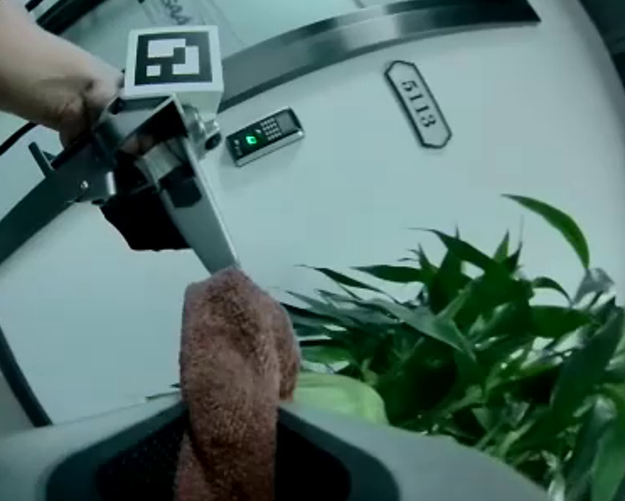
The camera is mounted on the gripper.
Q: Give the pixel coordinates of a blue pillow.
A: no blue pillow in this image
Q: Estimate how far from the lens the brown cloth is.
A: about 0.083m
